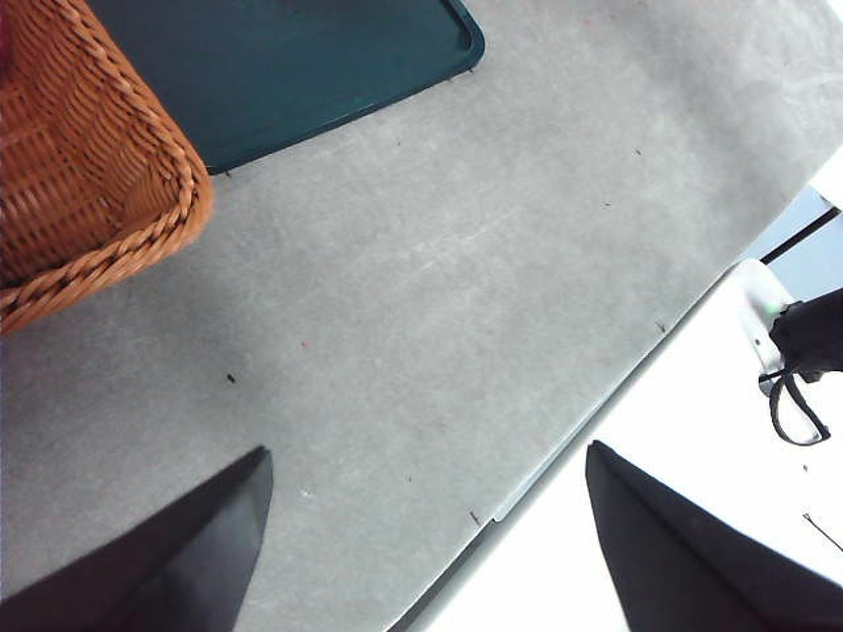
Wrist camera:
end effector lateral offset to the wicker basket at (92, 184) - Left: 174 mm.
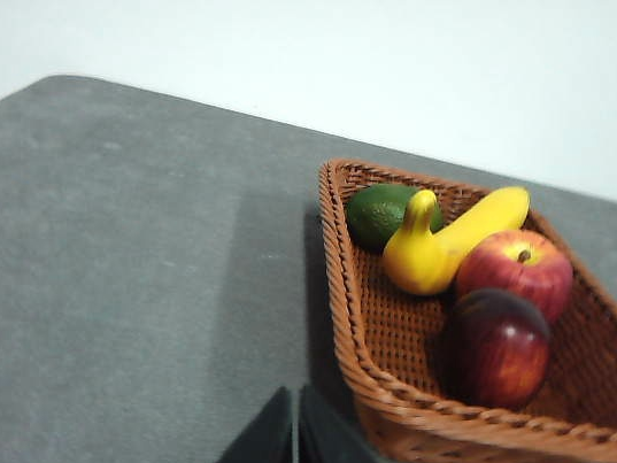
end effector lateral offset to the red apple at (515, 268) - Right: 136 mm.
